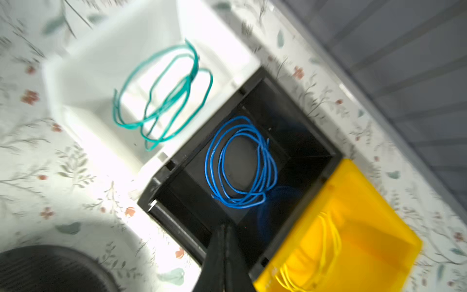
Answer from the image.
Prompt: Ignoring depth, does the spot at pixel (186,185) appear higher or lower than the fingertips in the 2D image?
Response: higher

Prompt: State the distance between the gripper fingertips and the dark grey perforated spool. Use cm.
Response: 22.8

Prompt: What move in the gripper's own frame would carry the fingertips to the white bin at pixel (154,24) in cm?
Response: 7.0 left, then 11.3 up, then 14.0 forward

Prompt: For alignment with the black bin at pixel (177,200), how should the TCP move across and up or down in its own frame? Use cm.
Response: 5.6 left, then 6.2 down

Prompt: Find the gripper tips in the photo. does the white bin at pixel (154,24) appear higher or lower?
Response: higher

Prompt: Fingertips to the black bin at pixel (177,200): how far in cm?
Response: 12.2

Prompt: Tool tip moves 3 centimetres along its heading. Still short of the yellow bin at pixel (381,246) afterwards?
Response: yes

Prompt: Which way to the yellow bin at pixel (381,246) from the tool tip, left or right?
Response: right

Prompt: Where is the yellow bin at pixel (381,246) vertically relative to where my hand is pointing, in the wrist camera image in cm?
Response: 9.8 down

